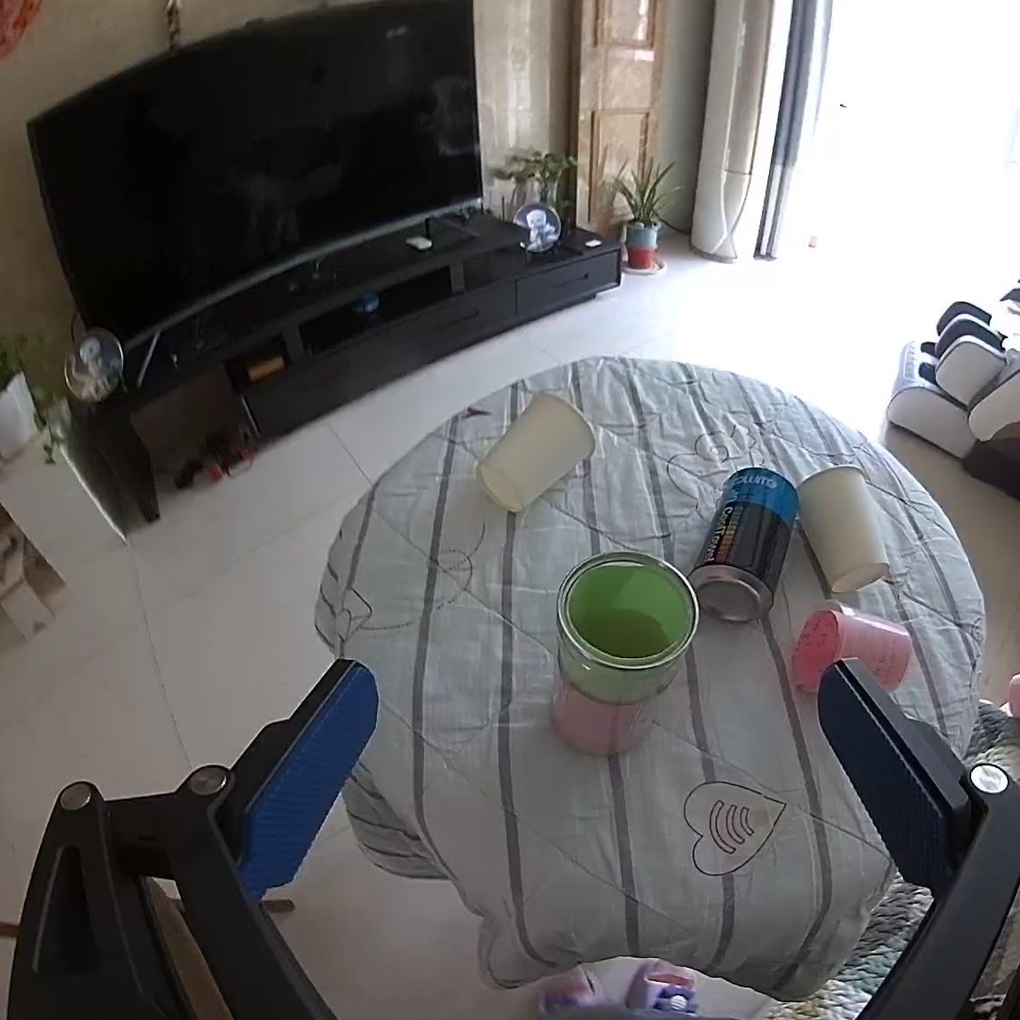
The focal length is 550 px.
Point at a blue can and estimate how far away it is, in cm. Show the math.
Location: (744, 540)
Edges: (707, 533), (786, 556)
Size in pixels = √((786 − 707)² + (556 − 533)²) = 82 px
Physical size ≈ 6.3 cm
Distance = focal length × physical size ÷ size in pixels = 550 × 6.3 ÷ 82 = 42.3 cm
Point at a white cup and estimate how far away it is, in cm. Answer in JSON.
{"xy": [843, 527], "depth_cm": 40.7}
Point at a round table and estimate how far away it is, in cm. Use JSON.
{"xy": [784, 900], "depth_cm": 26.6}
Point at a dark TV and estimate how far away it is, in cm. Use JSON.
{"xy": [261, 145], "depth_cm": 112.2}
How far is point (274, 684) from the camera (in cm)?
104.9
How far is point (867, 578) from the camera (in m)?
0.411
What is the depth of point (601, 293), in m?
2.242
